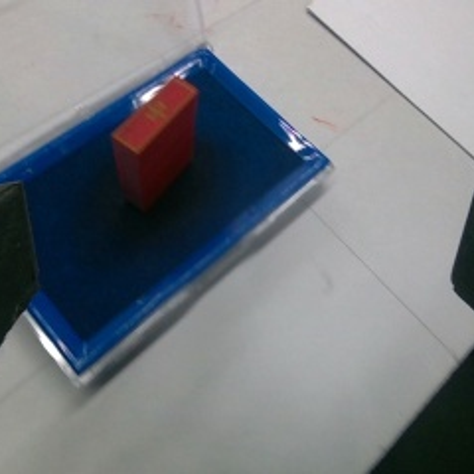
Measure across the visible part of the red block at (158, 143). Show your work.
Actual size ≈ 3.8 cm
Edges: (121, 181), (196, 105)
Size in pixels = √((196 - 121)² + (181 - 105)²) = 107 px
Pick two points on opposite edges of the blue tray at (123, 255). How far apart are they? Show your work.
Actual size ≈ 8.0 cm
Edges: (76, 127), (203, 271)
Size in pixels = √((203 - 76)² + (271 - 127)²) = 192 px
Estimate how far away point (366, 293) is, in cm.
18.2
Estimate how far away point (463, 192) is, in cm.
20.7
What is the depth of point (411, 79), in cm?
23.0
